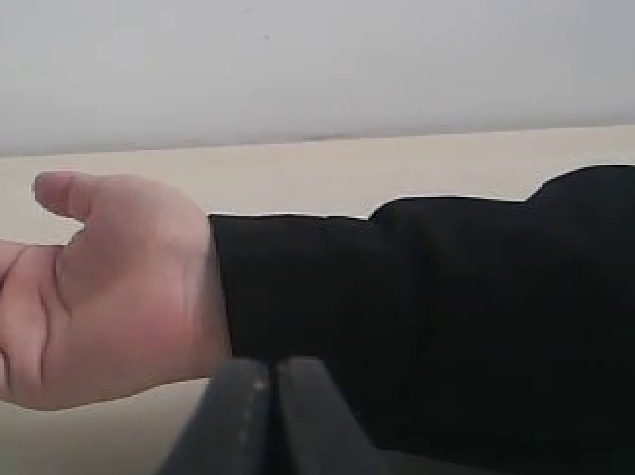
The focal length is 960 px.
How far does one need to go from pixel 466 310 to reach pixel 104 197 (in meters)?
0.13

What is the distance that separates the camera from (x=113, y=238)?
0.33 meters

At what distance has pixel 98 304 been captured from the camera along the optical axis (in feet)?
1.06

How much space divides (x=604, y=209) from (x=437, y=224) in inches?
2.30

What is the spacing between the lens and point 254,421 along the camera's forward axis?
0.10 metres

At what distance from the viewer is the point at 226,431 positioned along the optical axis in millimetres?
97

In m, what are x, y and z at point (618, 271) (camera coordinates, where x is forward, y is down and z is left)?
(0.323, 0.011, -0.098)

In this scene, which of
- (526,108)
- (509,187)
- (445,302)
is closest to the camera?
(445,302)

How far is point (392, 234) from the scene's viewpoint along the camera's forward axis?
335mm

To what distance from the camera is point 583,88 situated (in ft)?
2.42

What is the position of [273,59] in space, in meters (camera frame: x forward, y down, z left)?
(0.683, -0.128, 0.031)

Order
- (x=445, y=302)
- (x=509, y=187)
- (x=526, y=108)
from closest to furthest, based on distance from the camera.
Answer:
(x=445, y=302) → (x=509, y=187) → (x=526, y=108)

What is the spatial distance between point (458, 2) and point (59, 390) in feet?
1.50

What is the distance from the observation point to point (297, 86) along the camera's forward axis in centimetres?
69.9

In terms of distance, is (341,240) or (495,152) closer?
(341,240)

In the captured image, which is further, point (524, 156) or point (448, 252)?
point (524, 156)

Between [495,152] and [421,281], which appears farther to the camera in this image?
[495,152]

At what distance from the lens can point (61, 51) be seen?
2.153 feet

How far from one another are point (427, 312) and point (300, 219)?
5.6cm

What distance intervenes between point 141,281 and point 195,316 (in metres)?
0.02

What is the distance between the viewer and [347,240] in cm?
33.1

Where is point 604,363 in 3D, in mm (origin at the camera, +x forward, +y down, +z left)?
(321, 40, -92)

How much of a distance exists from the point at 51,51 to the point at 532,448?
0.46 m
